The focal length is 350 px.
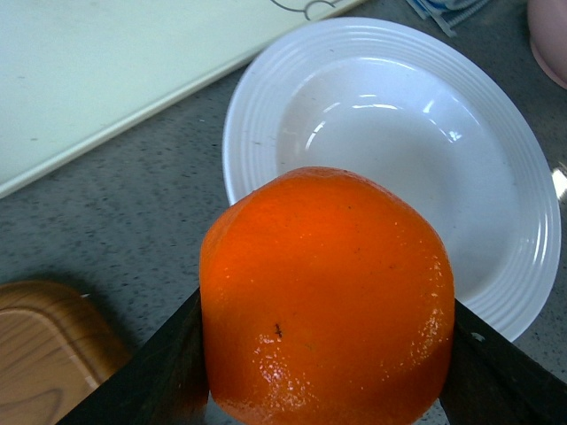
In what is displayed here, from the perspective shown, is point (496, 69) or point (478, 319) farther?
point (496, 69)

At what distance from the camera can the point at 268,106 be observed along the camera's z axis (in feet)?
0.649

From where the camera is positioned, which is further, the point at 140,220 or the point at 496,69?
the point at 496,69

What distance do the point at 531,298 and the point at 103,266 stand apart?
236mm

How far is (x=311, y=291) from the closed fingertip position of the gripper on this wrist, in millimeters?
28

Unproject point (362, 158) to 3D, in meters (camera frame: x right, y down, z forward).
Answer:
(0.052, -0.038, 0.231)

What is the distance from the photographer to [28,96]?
19.6cm

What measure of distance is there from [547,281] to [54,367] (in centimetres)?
26.2

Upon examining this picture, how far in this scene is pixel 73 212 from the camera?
185 mm

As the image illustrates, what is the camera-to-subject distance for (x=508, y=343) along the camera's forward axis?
73 mm

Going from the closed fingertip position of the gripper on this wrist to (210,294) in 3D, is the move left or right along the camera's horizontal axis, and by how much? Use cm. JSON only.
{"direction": "left", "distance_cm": 2.5}

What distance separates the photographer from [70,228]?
0.598ft

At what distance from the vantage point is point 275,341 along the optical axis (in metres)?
0.072

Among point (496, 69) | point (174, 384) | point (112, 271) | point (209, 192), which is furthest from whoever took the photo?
point (496, 69)

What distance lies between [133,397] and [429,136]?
24.3cm

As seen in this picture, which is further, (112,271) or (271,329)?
(112,271)

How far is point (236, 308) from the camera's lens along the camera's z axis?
0.075 metres

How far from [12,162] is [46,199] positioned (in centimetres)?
2.6

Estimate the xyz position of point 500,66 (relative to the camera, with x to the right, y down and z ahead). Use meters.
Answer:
(0.192, -0.133, 0.308)

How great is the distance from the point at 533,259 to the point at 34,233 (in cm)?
28.0

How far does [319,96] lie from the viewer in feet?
0.728

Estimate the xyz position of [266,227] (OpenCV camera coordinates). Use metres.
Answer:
(-0.004, 0.002, 0.080)

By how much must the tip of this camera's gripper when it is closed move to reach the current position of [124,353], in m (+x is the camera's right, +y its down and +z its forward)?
(-0.084, 0.043, 0.064)

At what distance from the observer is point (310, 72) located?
0.703ft

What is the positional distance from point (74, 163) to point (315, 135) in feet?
0.462

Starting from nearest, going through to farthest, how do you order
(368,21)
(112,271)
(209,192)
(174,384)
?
(174,384) < (112,271) < (209,192) < (368,21)

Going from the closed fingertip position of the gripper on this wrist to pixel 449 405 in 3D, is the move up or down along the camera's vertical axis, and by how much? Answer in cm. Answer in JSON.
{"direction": "down", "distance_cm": 2.0}
